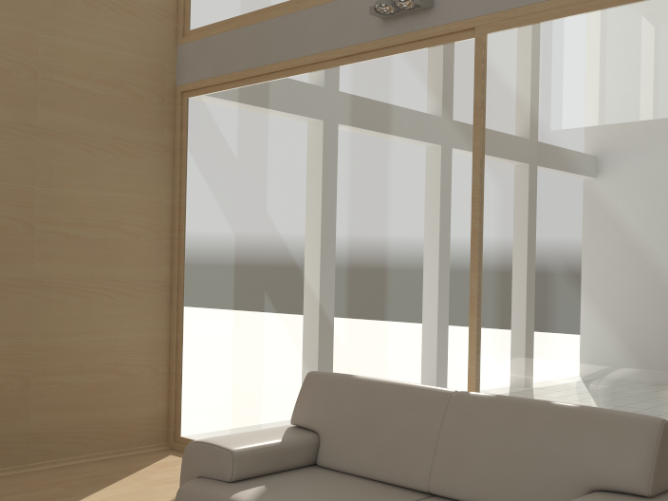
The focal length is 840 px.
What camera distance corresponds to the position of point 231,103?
231 inches

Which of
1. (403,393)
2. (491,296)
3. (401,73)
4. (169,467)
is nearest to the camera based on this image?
(403,393)

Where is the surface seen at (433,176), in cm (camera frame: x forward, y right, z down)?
(468, 55, -41)

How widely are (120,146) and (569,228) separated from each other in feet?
10.8

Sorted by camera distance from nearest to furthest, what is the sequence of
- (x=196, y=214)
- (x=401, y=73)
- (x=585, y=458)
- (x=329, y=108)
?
1. (x=585, y=458)
2. (x=401, y=73)
3. (x=329, y=108)
4. (x=196, y=214)

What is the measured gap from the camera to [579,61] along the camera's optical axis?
4.08 m

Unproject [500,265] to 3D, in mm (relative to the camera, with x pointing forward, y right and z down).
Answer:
(4334, 854, 76)

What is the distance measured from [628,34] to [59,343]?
12.9 feet

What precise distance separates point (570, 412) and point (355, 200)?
2.23 m

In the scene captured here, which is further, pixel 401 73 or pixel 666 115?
pixel 401 73

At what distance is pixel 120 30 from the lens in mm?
5929

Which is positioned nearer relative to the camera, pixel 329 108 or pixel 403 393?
pixel 403 393

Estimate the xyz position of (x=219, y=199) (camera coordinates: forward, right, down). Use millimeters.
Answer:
(5935, -808, -358)

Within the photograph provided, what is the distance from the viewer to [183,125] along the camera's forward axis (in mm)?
6244

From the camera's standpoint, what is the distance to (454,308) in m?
4.54

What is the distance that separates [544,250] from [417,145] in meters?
1.01

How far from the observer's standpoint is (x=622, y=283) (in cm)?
389

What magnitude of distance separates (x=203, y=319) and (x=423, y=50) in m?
2.50

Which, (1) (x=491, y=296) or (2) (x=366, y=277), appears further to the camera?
(2) (x=366, y=277)

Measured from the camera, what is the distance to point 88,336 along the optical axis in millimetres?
5729

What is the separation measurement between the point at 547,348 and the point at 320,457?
124 cm

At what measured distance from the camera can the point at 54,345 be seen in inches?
218

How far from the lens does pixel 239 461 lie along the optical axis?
3557mm
